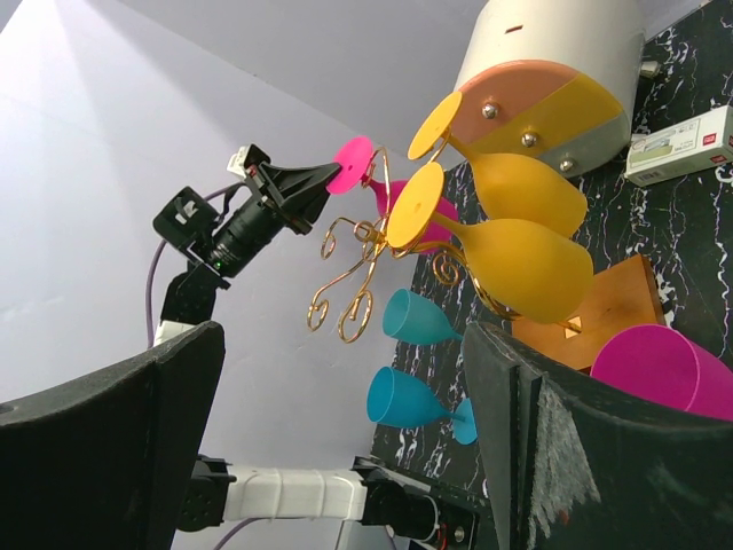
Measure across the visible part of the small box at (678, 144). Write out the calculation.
True size: about 5.8 cm
Edges: (674, 127), (687, 173)
Size in the image = sqrt((687 - 674)^2 + (173 - 127)^2) = 48 px
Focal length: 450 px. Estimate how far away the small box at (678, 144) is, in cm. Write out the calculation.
Depth = focal length * true size / size in the image = 450 * 5.8 / 48 = 54.4 cm
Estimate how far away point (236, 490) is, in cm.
55.4
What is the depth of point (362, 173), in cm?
49.3
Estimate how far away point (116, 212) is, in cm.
85.5
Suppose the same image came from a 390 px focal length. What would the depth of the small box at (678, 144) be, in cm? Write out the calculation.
Depth = focal length * true size / size in the image = 390 * 5.8 / 48 = 47.1 cm
